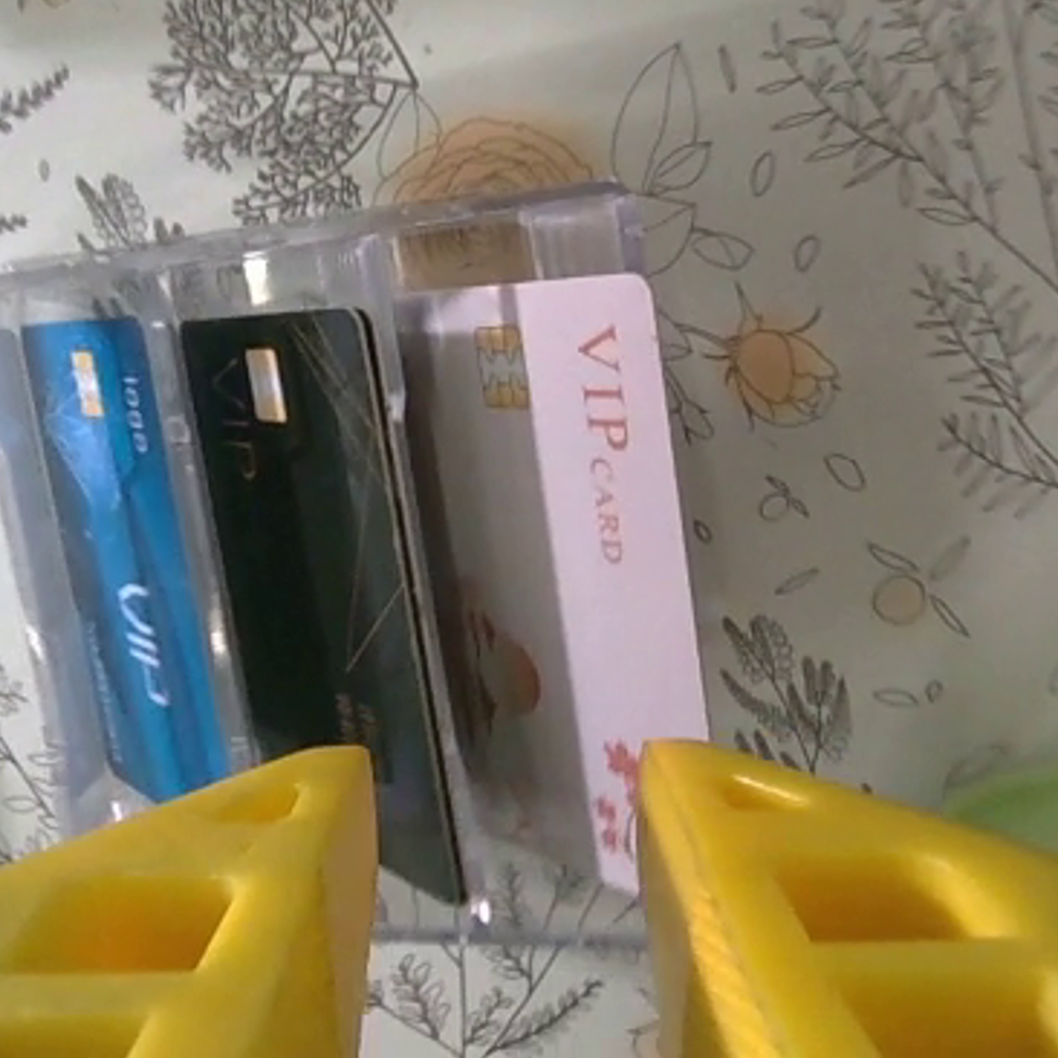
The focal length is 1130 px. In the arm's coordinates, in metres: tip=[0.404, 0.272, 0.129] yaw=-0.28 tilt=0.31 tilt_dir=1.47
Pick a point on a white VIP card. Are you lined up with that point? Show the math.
White VIP card: pixel (539, 417)
Where the gripper would land: (527, 570)
Error right in the picture: about 0.002 m
Error up in the picture: about 0.021 m
Picture right, in the arm's axes = (cos(yaw), sin(yaw)) = (cos(-0.28), sin(-0.28)) = (0.961, -0.276)
Picture up, in the arm's axes = (-sin(yaw), cos(yaw)) = (0.276, 0.961)
Move = error right * picture right + error up * picture up = 0.002 * (0.961, -0.276) + 0.021 * (0.276, 0.961) = (0.008, 0.020) m
New position = tip + move = (0.404, 0.272) + (0.008, 0.020) = (0.412, 0.292) m
Distance to move = sqrt(0.008^2 + 0.020^2) = 0.022 m
Lined up (within 0.02 m)? 0.022 >= 0.02, so no
